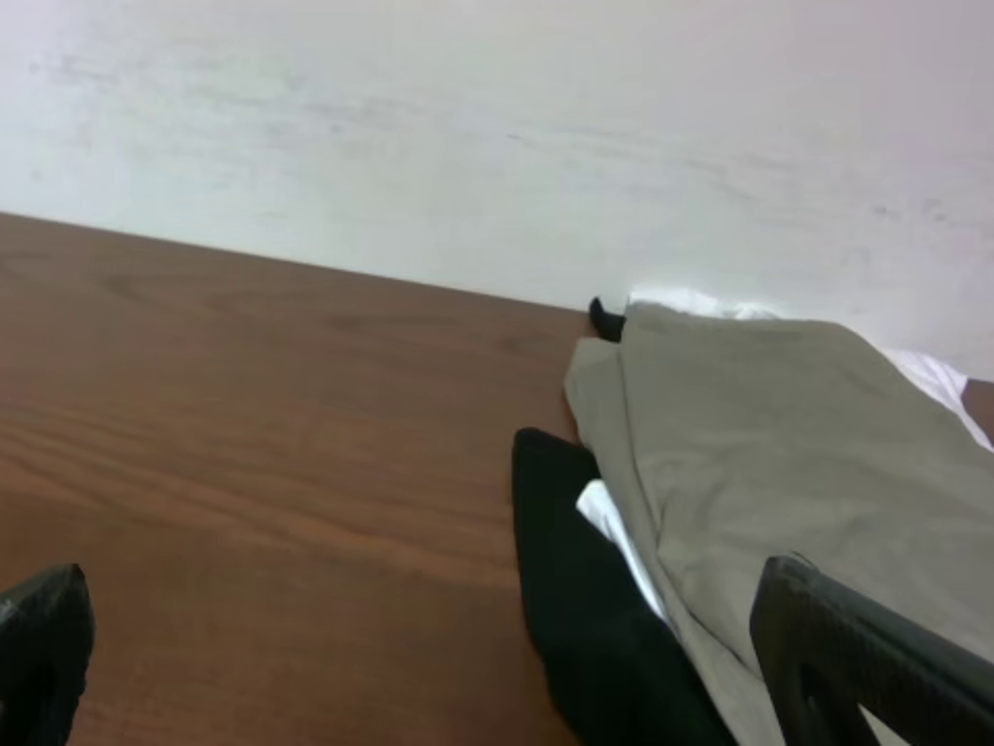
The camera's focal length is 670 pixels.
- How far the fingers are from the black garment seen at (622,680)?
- approx. 0.222 m
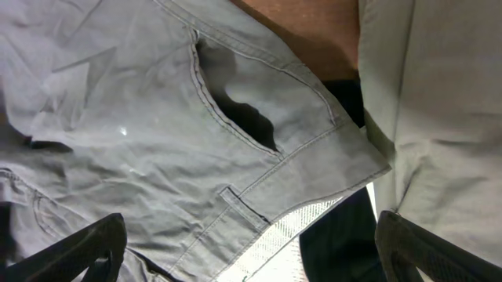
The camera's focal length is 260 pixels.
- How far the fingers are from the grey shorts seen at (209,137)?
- approx. 0.091 m
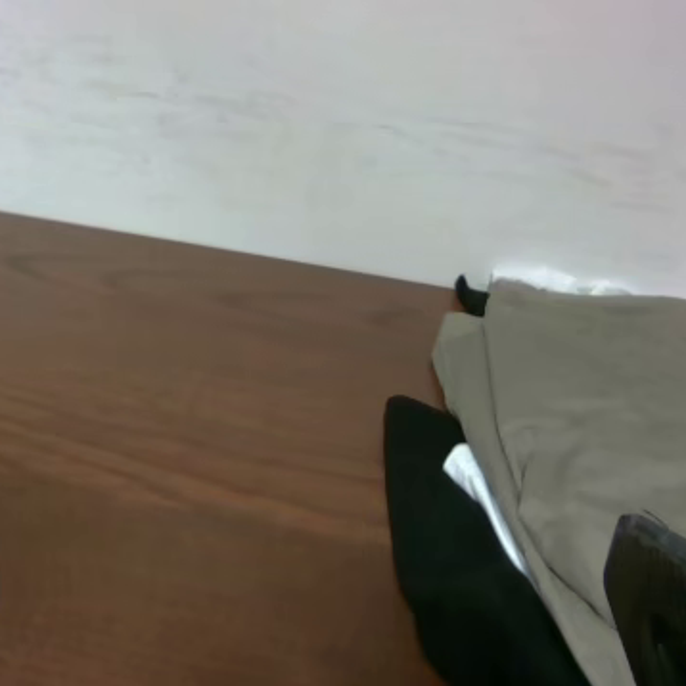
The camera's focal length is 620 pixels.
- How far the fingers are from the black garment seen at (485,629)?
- approx. 0.222 m
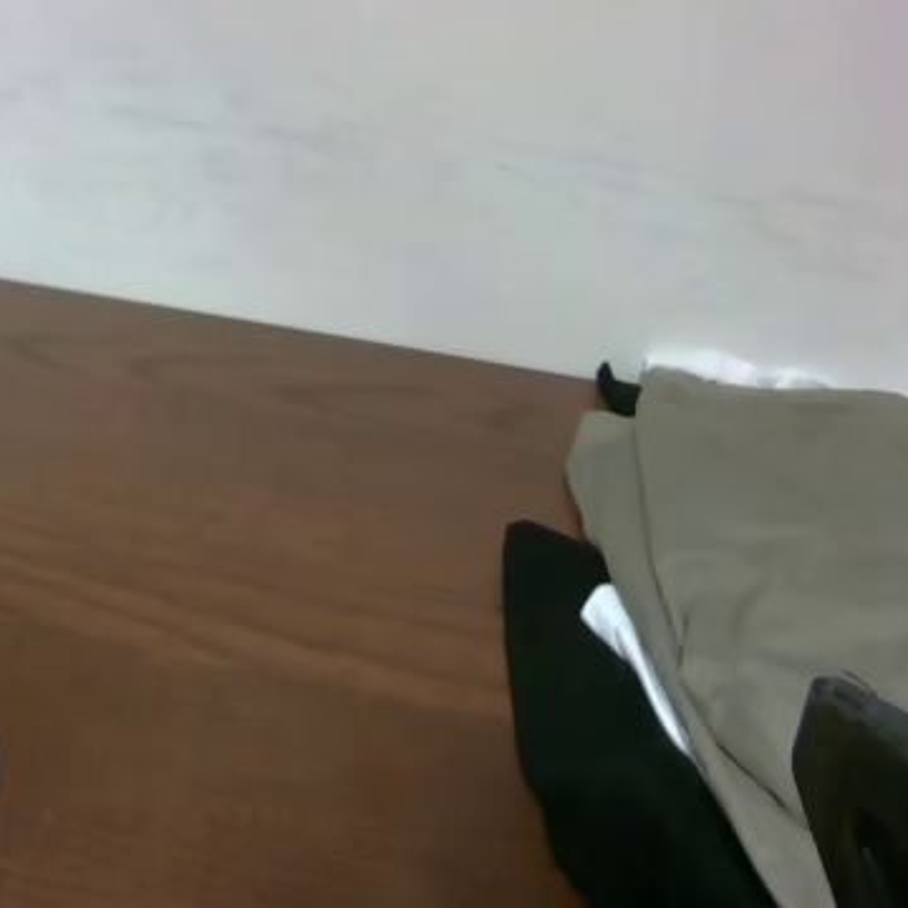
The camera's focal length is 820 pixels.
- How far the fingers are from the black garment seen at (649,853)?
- approx. 0.219 m
